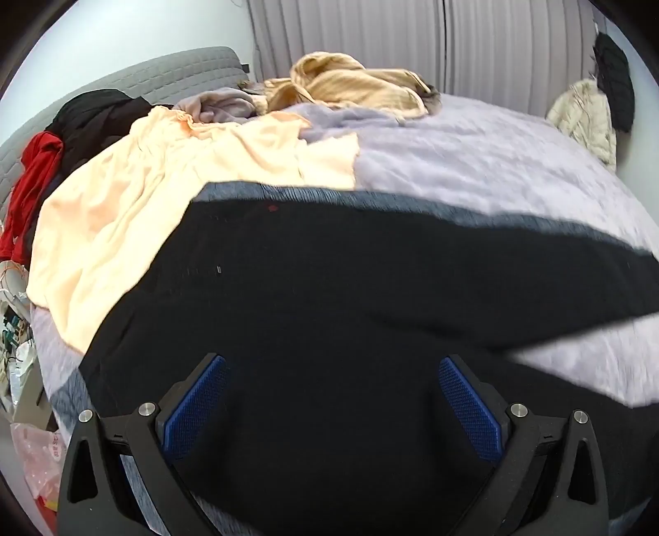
Is pixel (414, 241) more in the foreground than pixel (319, 177)?
1) No
2) Yes
-> 2)
Can you tell how far pixel (525, 197) is from the camera?
1) 63.8 cm
2) 28.4 cm
3) 42.6 cm
-> 2)
need distance pixel (525, 197) to pixel (466, 332)
1) 6.2 cm
2) 13.2 cm
3) 28.1 cm
-> 3)
Checking: how far is pixel (466, 332) from my camera right now?
1) 24.3 cm
2) 16.4 cm
-> 2)
How much distance separates the camera from pixel (345, 72)?
1) 35.8 cm
2) 59.9 cm
-> 2)
Is pixel (197, 87) nearer the camera than pixel (541, 315), or is it the reverse?
1) pixel (541, 315)
2) pixel (197, 87)
-> 1)
